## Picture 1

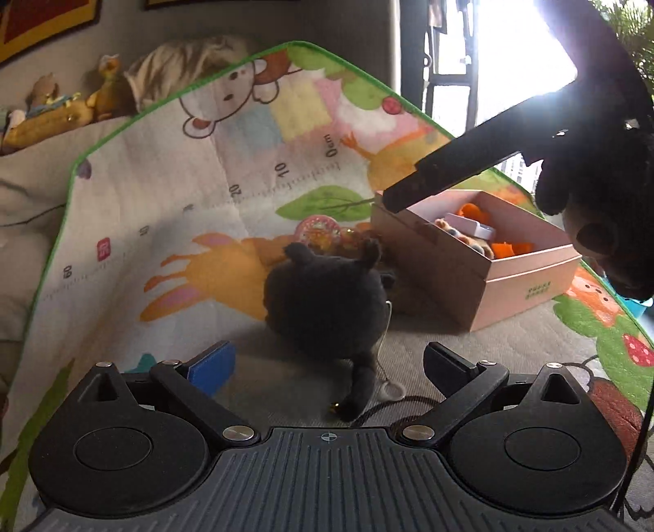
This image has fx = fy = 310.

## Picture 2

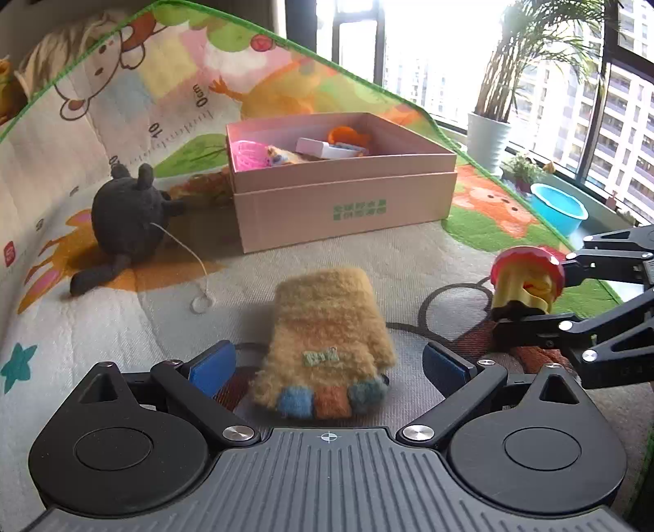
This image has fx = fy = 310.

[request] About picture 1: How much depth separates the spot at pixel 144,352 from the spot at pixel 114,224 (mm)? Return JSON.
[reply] {"value_mm": 333}
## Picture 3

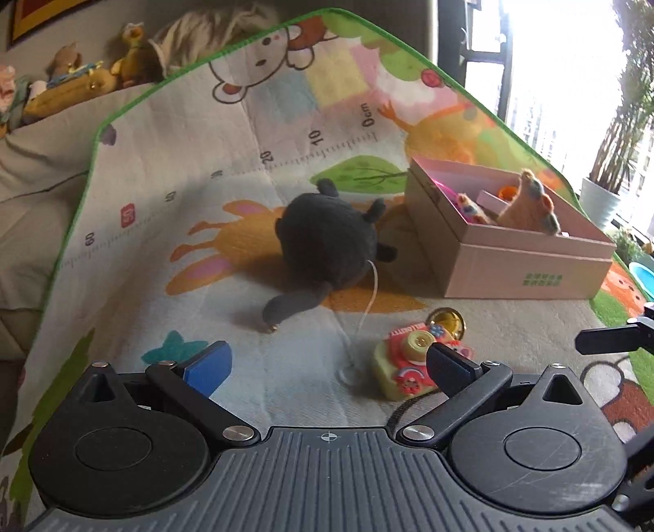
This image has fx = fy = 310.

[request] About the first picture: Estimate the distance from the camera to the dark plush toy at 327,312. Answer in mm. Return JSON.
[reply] {"value_mm": 187}
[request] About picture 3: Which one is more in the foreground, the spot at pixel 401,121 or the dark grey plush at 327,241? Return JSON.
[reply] {"value": "dark grey plush at 327,241"}
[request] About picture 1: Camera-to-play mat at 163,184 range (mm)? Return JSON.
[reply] {"value_mm": 544}
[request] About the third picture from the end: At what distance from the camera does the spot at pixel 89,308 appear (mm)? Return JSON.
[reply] {"value_mm": 398}
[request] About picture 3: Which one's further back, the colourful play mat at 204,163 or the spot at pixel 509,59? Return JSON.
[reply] {"value": "spot at pixel 509,59"}
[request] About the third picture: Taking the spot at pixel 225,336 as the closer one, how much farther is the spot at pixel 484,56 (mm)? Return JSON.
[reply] {"value_mm": 1982}
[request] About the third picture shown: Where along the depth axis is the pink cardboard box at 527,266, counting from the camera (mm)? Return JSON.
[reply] {"value_mm": 219}
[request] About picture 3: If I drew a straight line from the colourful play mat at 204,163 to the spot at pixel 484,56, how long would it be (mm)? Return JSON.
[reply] {"value_mm": 3078}
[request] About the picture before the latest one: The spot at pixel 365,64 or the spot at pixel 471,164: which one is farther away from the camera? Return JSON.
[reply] {"value": "spot at pixel 365,64"}
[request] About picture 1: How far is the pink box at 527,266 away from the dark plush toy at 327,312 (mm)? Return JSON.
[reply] {"value_mm": 184}
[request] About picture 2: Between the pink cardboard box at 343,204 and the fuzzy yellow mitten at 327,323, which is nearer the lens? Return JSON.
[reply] {"value": "fuzzy yellow mitten"}
